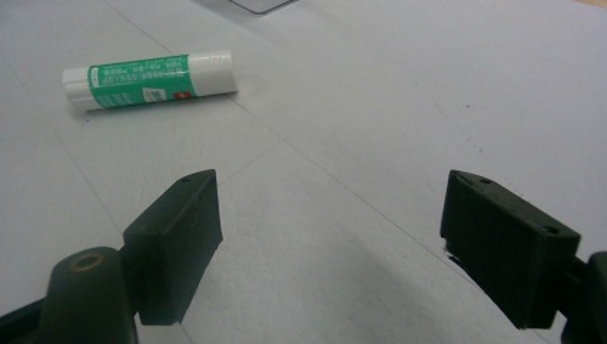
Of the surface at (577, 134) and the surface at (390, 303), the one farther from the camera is the surface at (577, 134).
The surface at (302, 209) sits 15.0 cm from the camera.
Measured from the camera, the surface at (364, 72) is 21.6 cm away.
